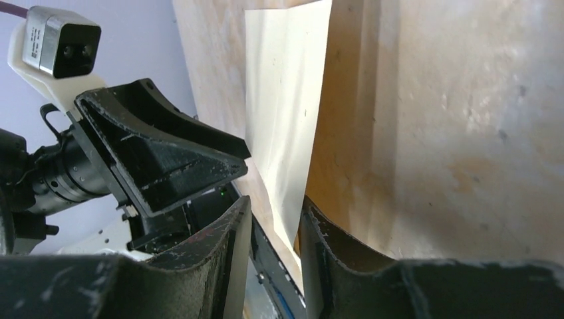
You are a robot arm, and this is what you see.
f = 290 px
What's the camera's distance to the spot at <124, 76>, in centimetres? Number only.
59.5
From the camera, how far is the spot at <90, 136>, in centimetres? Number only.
20.2
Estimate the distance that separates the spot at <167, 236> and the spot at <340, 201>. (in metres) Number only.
0.316
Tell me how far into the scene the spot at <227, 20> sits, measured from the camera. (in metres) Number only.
0.253
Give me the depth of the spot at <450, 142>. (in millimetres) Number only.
86
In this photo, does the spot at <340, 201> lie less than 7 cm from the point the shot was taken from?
No.
